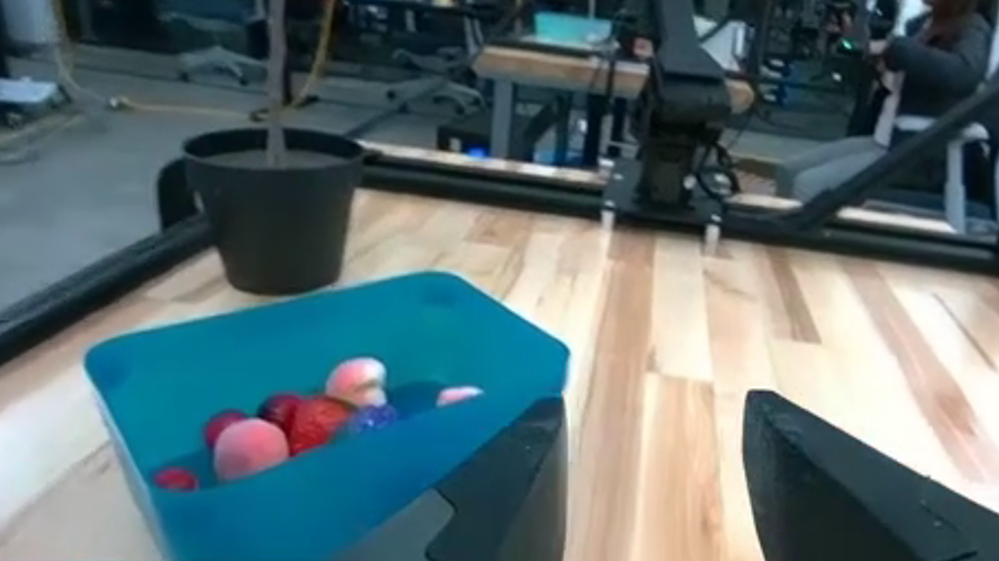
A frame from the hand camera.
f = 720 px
Prompt: Which side would I find the black pot at column 277, row 208 on relative to my fingers, left or right?
Response: left

Prompt: If the hand keeps moving straight where it points, how far until the fingertips are level with the black pot at column 277, row 208? I need it in centimeters. Number only.
Response: 37.7

